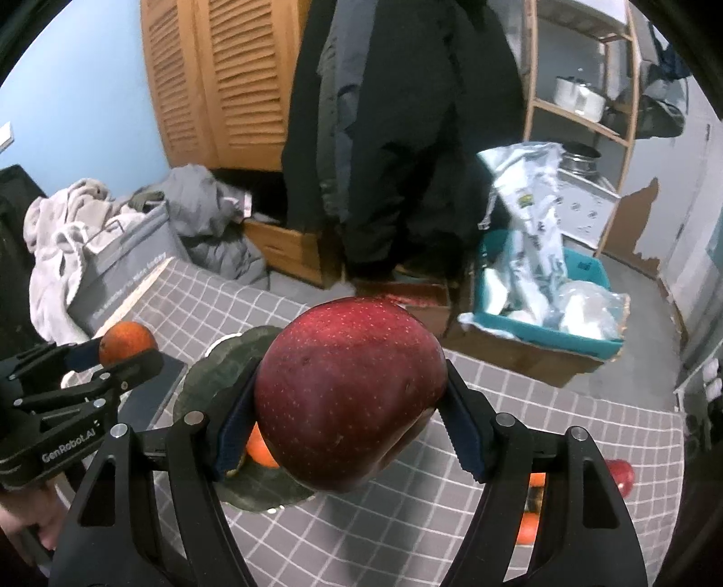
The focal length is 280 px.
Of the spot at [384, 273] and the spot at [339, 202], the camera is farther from the spot at [384, 273].
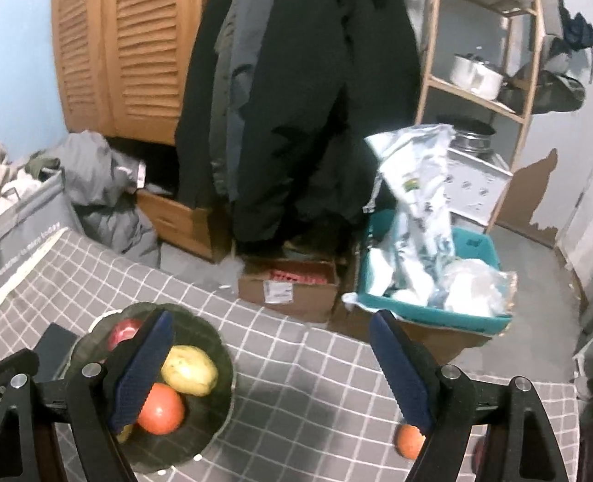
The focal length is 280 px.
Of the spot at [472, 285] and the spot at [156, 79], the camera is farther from the spot at [156, 79].
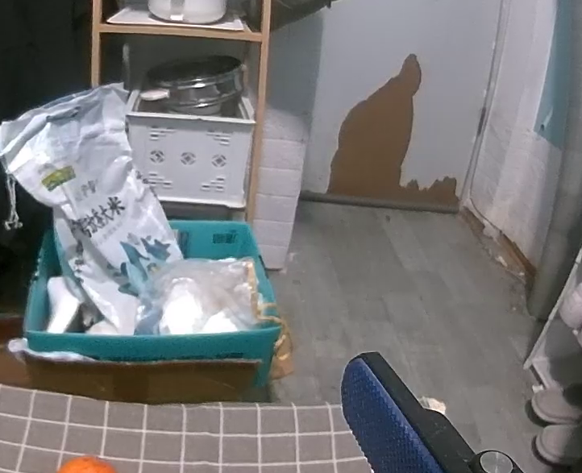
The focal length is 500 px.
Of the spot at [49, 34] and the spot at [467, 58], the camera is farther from the spot at [467, 58].
